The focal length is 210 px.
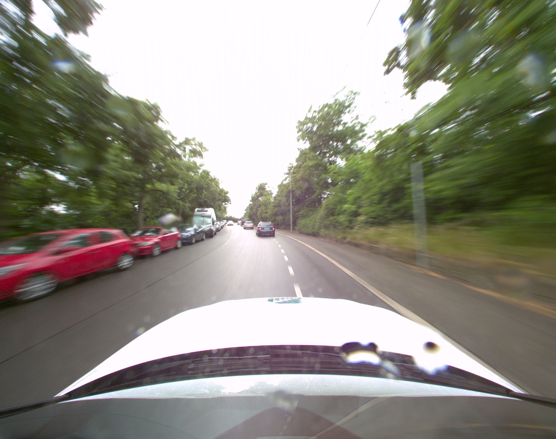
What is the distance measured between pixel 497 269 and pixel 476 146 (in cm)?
349

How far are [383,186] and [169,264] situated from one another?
1025cm

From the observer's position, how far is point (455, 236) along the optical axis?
5.74 m

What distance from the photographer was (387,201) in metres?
10.5

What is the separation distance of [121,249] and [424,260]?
945 cm

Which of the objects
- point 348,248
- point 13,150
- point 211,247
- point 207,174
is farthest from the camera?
point 207,174

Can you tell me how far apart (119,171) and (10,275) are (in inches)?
363

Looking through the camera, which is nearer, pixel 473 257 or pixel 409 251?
pixel 473 257

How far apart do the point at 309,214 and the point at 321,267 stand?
1531 centimetres

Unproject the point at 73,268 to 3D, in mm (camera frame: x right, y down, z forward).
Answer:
(-5297, 1259, 5299)

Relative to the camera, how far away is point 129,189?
39.0 feet

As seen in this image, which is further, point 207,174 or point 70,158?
point 207,174

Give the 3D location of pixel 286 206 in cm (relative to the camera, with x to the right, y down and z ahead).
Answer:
(64, -175, 3017)

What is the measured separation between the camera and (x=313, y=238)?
53.7 ft

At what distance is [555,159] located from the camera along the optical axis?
4.70 m

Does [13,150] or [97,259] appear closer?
[97,259]

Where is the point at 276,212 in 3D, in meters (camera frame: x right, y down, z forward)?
(-1.04, -1.10, 39.87)

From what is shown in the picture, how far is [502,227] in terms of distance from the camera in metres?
4.44

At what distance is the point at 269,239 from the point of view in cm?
1590

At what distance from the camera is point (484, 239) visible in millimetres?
4025

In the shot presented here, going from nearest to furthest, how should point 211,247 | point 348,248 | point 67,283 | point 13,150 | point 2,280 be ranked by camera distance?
1. point 2,280
2. point 67,283
3. point 13,150
4. point 348,248
5. point 211,247

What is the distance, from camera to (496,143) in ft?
17.6

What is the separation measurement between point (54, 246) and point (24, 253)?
1719 mm
